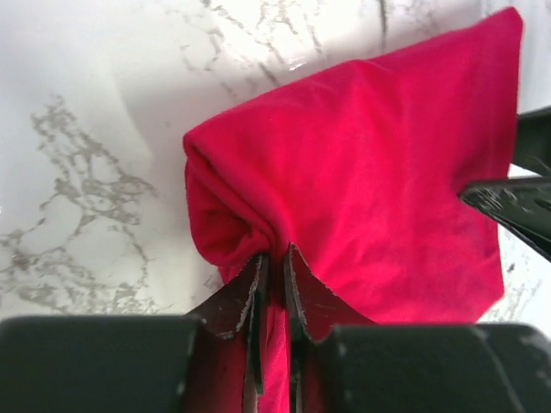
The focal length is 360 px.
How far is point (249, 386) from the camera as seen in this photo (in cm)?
8.5

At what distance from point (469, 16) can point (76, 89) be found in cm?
21.6

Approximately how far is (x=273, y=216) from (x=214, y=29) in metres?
0.075

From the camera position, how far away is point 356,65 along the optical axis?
0.516 ft

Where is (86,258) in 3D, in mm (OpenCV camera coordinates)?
(-73, 20, 138)

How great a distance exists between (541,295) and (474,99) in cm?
36.2

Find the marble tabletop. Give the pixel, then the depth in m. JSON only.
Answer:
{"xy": [74, 59], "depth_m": 0.116}

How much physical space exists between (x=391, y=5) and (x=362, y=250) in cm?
12.5

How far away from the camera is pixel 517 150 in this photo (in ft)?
0.759

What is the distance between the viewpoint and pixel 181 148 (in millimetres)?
144

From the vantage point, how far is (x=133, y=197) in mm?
140

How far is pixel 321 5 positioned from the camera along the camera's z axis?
157 mm

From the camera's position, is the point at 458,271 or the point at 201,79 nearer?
the point at 201,79

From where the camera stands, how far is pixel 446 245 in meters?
0.220

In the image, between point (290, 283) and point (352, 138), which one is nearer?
point (290, 283)

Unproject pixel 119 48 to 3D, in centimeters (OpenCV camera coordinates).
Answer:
(-5.3, -5.4, 12.2)

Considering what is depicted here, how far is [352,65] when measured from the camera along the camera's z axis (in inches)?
6.18

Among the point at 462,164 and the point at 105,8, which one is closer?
the point at 105,8
